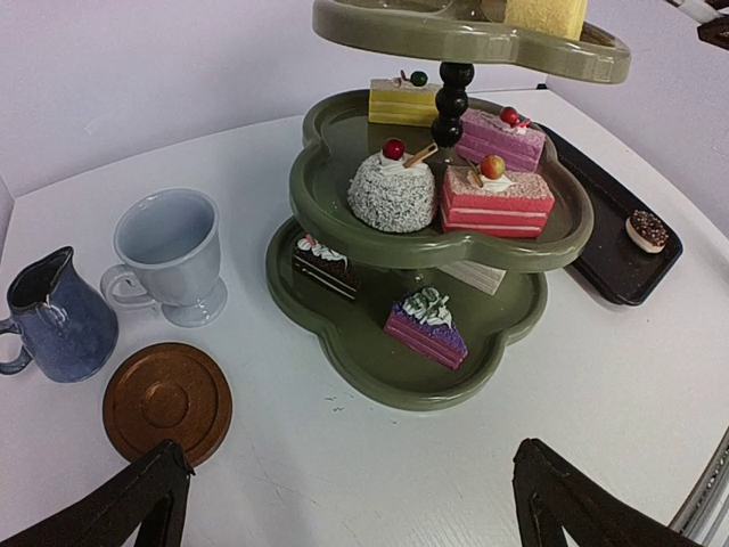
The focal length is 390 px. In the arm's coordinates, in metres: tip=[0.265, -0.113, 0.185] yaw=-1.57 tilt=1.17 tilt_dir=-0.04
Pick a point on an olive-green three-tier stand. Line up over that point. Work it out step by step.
Olive-green three-tier stand: at (464, 33)
Spot straight below the gripper: (329, 519)
Gap right in the image ~ 0.039 m
Gap up in the image ~ 0.139 m
Image right, in the arm's axes = (cos(yaw), sin(yaw)) = (cos(-1.57), sin(-1.57)) = (0.001, -1.000)
Image up, in the arm's axes = (-sin(yaw), cos(yaw)) = (1.000, 0.001)
Move = gap right * image right + gap up * image up = 0.039 * (0.001, -1.000) + 0.139 * (1.000, 0.001) = (0.139, -0.039) m
Target = tip + move = (0.265, -0.113) + (0.139, -0.039) = (0.404, -0.152) m
Distance to move = sqrt(0.139**2 + (-0.039)**2) = 0.144 m
Lined up before moving (within 0.02 m)? 0.144 >= 0.02, so no
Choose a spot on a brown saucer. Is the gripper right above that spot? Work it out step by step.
Brown saucer: at (168, 392)
Spot straight below the gripper: (329, 519)
Gap right in the image ~ -0.133 m
Gap up in the image ~ 0.085 m
Image right, in the arm's axes = (cos(yaw), sin(yaw)) = (cos(-1.57), sin(-1.57)) = (0.001, -1.000)
Image up, in the arm's axes = (-sin(yaw), cos(yaw)) = (1.000, 0.001)
Move = gap right * image right + gap up * image up = -0.133 * (0.001, -1.000) + 0.085 * (1.000, 0.001) = (0.085, 0.133) m
Target = tip + move = (0.265, -0.113) + (0.085, 0.133) = (0.350, 0.020) m
Distance to move = sqrt(0.085**2 + 0.133**2) = 0.158 m
Lined up (within 0.02 m)? 0.158 >= 0.02, so no
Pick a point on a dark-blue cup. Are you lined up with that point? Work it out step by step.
Dark-blue cup: at (64, 321)
Spot straight below the gripper: (329, 519)
Gap right in the image ~ -0.220 m
Gap up in the image ~ 0.108 m
Image right, in the arm's axes = (cos(yaw), sin(yaw)) = (cos(-1.57), sin(-1.57)) = (0.001, -1.000)
Image up, in the arm's axes = (-sin(yaw), cos(yaw)) = (1.000, 0.001)
Move = gap right * image right + gap up * image up = -0.220 * (0.001, -1.000) + 0.108 * (1.000, 0.001) = (0.108, 0.220) m
Target = tip + move = (0.265, -0.113) + (0.108, 0.220) = (0.373, 0.107) m
Distance to move = sqrt(0.108**2 + 0.220**2) = 0.245 m
Lined up (within 0.02 m)? 0.245 >= 0.02, so no
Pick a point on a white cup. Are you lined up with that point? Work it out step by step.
White cup: at (165, 236)
Spot straight below the gripper: (329, 519)
Gap right in the image ~ -0.154 m
Gap up in the image ~ 0.203 m
Image right, in the arm's axes = (cos(yaw), sin(yaw)) = (cos(-1.57), sin(-1.57)) = (0.001, -1.000)
Image up, in the arm's axes = (-sin(yaw), cos(yaw)) = (1.000, 0.001)
Move = gap right * image right + gap up * image up = -0.154 * (0.001, -1.000) + 0.203 * (1.000, 0.001) = (0.203, 0.154) m
Target = tip + move = (0.265, -0.113) + (0.203, 0.154) = (0.468, 0.041) m
Distance to move = sqrt(0.203**2 + 0.154**2) = 0.255 m
Lined up (within 0.02 m)? 0.255 >= 0.02, so no
